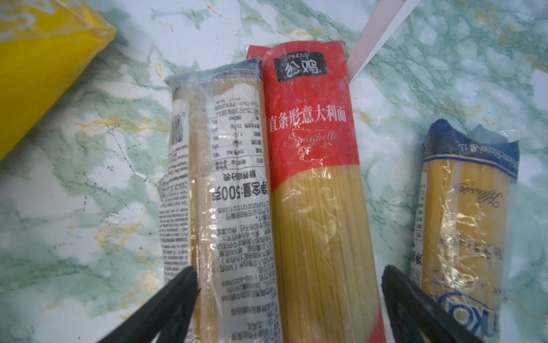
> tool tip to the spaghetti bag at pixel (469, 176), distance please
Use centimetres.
15.1 cm.
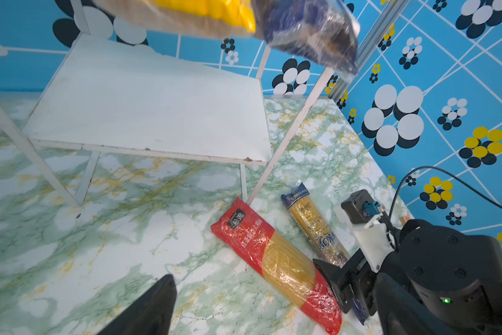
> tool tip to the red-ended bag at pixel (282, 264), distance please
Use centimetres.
30.3 cm.
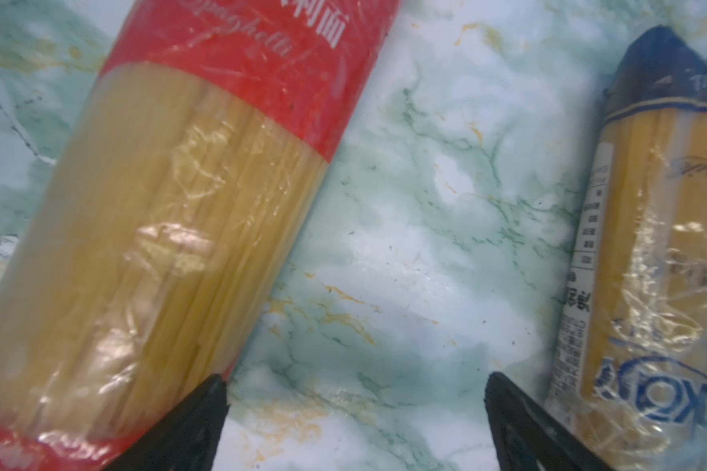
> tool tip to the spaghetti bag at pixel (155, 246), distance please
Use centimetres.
7.5 cm.
